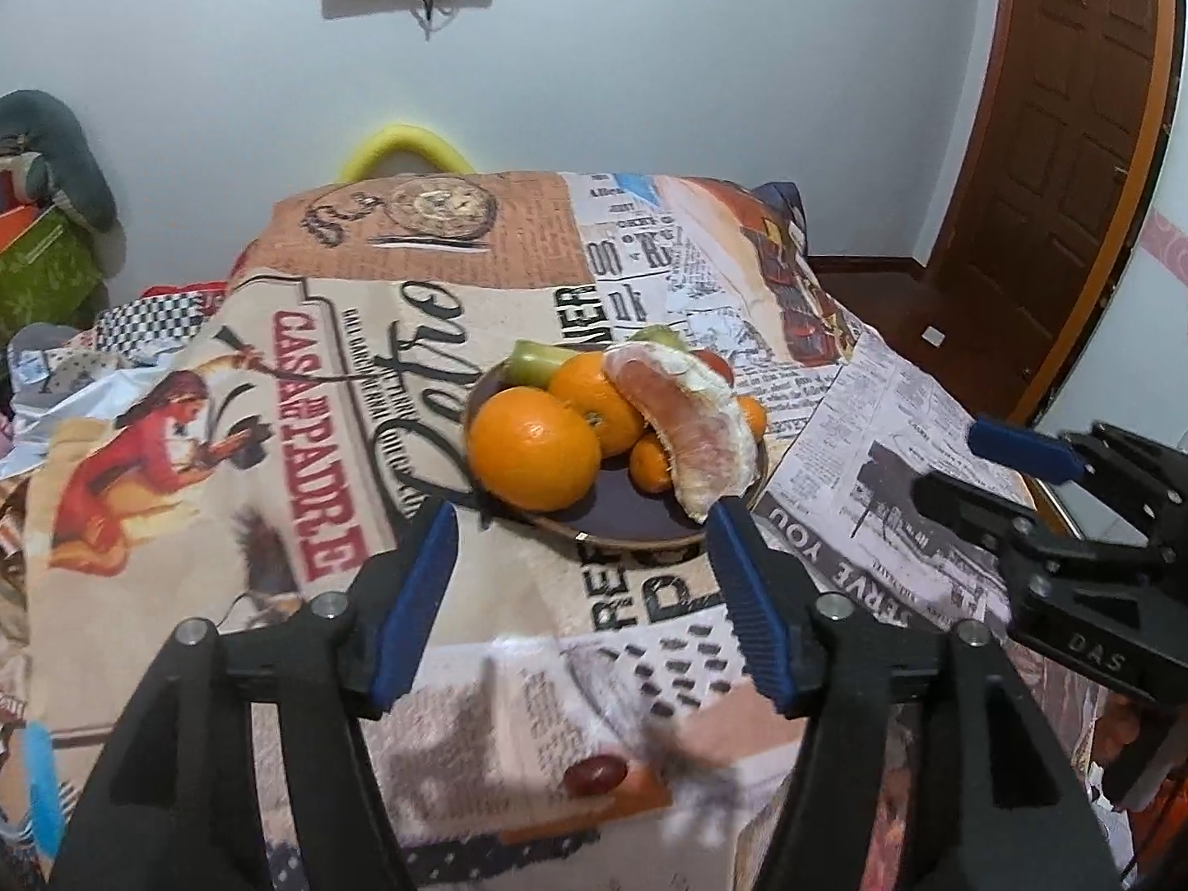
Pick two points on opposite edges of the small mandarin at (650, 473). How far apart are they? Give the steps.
Physical span ~ 3.3 cm
Edges: (642, 438), (655, 495)
Span in pixels = sqrt((655 - 642)**2 + (495 - 438)**2) = 58 px
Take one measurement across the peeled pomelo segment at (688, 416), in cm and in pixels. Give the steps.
Physical span ~ 4.7 cm
Edges: (656, 435), (734, 391)
Span in pixels = sqrt((734 - 656)**2 + (435 - 391)**2) = 90 px
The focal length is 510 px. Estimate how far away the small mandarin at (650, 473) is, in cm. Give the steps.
Distance = focal length * physical span / span in pixels = 510 * 3.3 / 58 = 29.0 cm
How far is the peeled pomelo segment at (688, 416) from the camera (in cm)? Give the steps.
Distance = focal length * physical span / span in pixels = 510 * 4.7 / 90 = 26.6 cm
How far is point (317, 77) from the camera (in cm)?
93.7
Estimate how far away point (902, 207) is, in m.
1.74
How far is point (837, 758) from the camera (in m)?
0.04
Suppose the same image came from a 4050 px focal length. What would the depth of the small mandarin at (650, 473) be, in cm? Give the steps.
Distance = focal length * physical span / span in pixels = 4050 * 3.3 / 58 = 230.4 cm
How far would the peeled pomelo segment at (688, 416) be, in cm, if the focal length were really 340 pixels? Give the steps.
Distance = focal length * physical span / span in pixels = 340 * 4.7 / 90 = 17.8 cm
